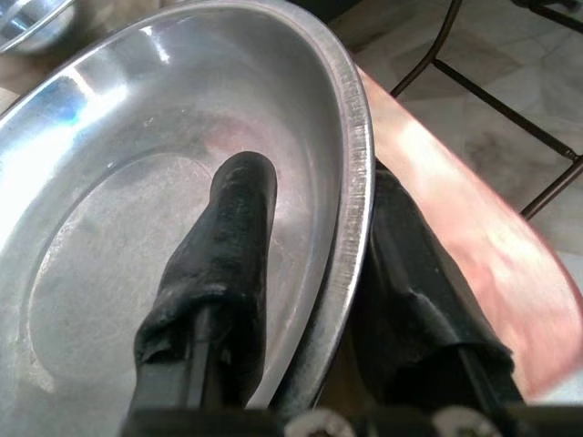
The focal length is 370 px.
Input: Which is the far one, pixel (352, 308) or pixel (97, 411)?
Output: pixel (97, 411)
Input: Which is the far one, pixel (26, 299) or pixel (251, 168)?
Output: pixel (26, 299)
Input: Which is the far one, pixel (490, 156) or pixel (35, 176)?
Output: pixel (490, 156)
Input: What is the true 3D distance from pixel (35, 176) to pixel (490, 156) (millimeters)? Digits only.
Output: 902
